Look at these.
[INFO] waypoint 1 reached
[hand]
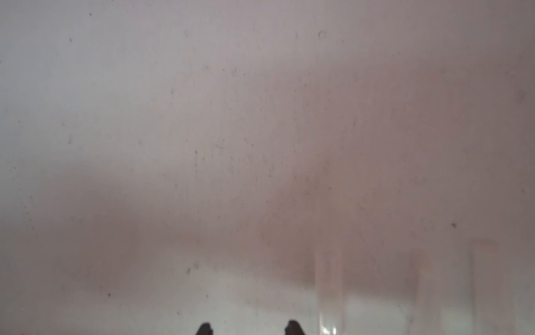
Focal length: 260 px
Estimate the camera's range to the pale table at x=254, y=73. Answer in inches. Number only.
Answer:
5.9
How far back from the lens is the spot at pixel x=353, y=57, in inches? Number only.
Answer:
5.6
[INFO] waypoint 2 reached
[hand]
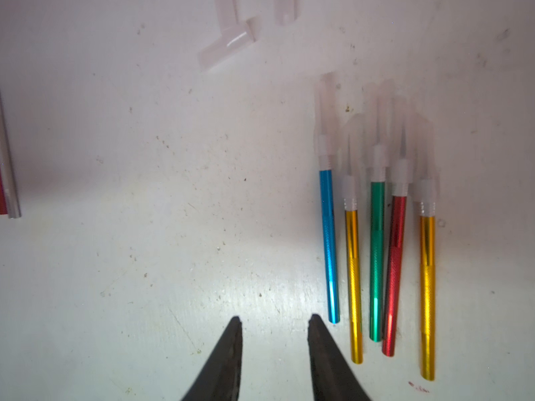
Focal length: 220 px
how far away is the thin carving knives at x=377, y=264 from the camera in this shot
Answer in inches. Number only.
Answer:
5.4
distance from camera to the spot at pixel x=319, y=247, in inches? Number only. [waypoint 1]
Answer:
5.3
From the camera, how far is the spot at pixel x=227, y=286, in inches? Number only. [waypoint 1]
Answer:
5.5
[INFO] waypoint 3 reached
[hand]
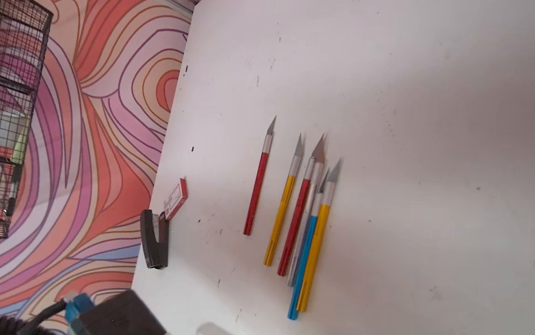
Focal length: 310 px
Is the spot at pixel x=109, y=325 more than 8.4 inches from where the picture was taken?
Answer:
Nope.
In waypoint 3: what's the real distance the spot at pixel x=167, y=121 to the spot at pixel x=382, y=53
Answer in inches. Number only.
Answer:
21.4
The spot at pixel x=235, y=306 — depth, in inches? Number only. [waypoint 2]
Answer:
6.9
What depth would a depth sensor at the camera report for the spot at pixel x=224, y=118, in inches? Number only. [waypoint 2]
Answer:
6.5
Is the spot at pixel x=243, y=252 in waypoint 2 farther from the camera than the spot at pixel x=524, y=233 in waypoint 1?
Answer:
Yep.
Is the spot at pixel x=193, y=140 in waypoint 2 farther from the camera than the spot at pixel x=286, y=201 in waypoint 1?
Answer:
Yep.
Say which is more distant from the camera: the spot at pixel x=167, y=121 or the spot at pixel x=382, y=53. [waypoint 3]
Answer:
spot at pixel x=167, y=121
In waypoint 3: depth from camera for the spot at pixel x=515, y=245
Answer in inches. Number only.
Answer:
8.4
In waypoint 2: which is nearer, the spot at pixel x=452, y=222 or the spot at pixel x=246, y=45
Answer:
spot at pixel x=452, y=222
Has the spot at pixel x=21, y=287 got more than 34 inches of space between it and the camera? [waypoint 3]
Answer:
Nope.
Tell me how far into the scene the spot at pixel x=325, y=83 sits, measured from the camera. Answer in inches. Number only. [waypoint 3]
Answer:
14.2
